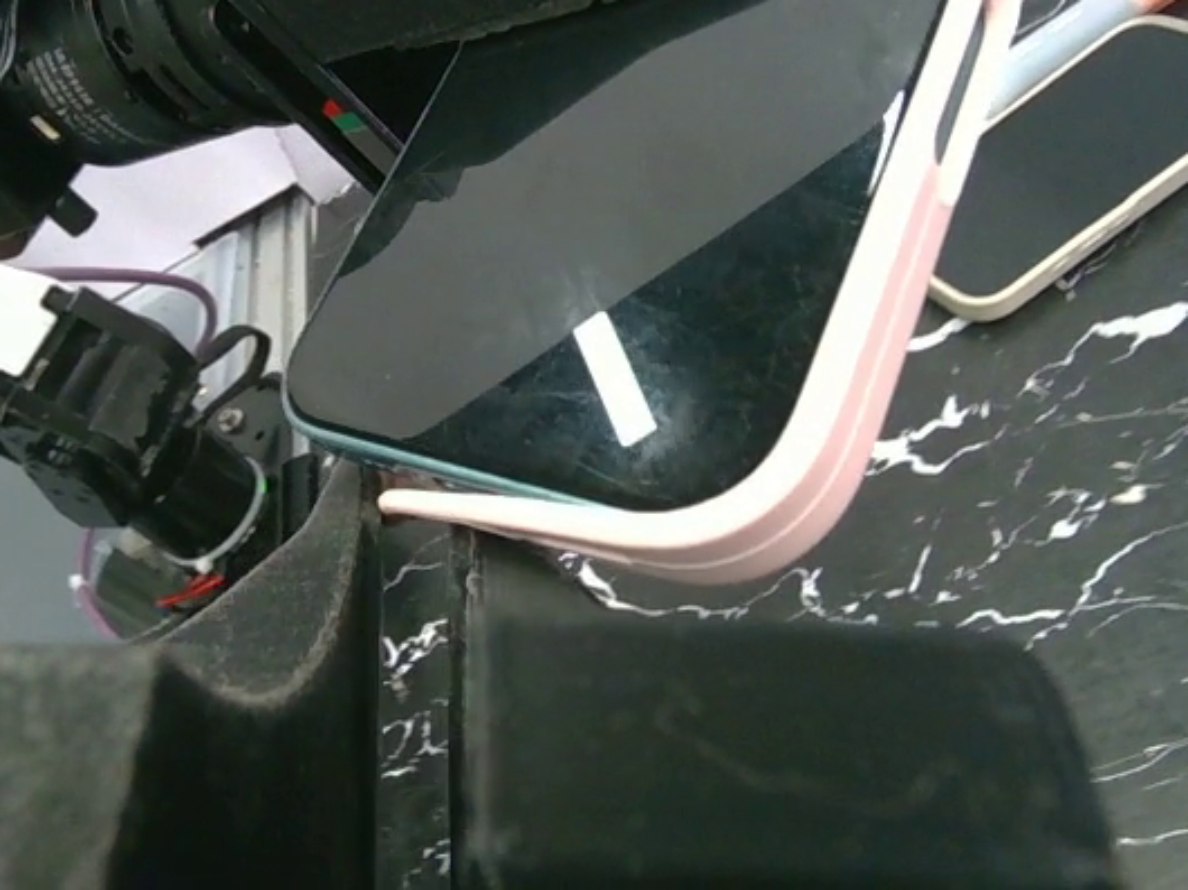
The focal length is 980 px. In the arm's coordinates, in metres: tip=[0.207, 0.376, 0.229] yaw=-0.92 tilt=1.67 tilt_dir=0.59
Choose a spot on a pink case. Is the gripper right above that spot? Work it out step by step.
Pink case: pixel (734, 536)
Where the gripper would land: (814, 887)
Offset right in the image: about 0.048 m, after correcting for the viewing angle (in raw pixels, the point is left of the landing spot)
Offset up in the image: about -0.048 m, after correcting for the viewing angle (in raw pixels, the point is above the landing spot)
Image right, in the arm's axes = (cos(yaw), sin(yaw)) = (cos(-0.92), sin(-0.92)) = (0.606, -0.796)
Image up, in the arm's axes = (-sin(yaw), cos(yaw)) = (0.796, 0.606)
Move = offset right * image right + offset up * image up = 0.048 * (0.606, -0.796) + (-0.048) * (0.796, 0.606) = (-0.009, -0.067) m
New position = tip + move = (0.207, 0.376) + (-0.009, -0.067) = (0.198, 0.309) m
Distance to move = sqrt((-0.009)^2 + (-0.067)^2) = 0.068 m
Lined up (within 0.02 m)? 0.068 >= 0.02, so no
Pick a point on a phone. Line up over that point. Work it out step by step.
Phone: pixel (1175, 88)
Where the gripper would land: (814, 887)
Offset right in the image: about 0.212 m
Offset up in the image: about 0.241 m
Image right, in the arm's axes = (cos(yaw), sin(yaw)) = (cos(-0.92), sin(-0.92)) = (0.606, -0.796)
Image up, in the arm's axes = (-sin(yaw), cos(yaw)) = (0.796, 0.606)
Move = offset right * image right + offset up * image up = 0.212 * (0.606, -0.796) + 0.241 * (0.796, 0.606) = (0.320, -0.023) m
New position = tip + move = (0.207, 0.376) + (0.320, -0.023) = (0.527, 0.353) m
Distance to move = sqrt(0.320^2 + (-0.023)^2) = 0.321 m
Lined up before moving (within 0.02 m)? 0.321 >= 0.02, so no
